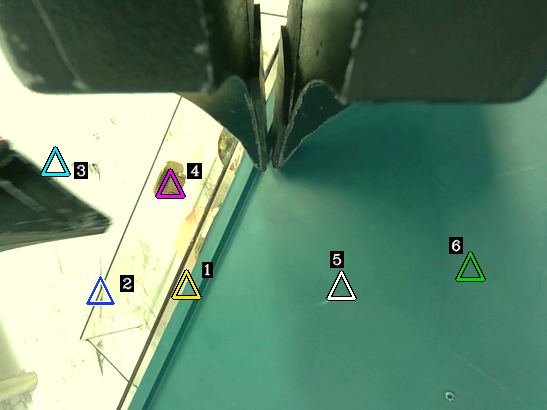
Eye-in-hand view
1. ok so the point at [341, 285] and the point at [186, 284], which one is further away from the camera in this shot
point at [186, 284]
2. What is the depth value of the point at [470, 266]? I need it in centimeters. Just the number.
11.2
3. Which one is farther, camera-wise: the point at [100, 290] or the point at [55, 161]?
point at [55, 161]
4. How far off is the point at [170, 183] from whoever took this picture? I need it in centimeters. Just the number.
32.0
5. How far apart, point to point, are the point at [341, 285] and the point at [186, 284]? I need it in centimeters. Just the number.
7.4
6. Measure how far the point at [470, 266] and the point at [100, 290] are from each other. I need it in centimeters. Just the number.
40.6
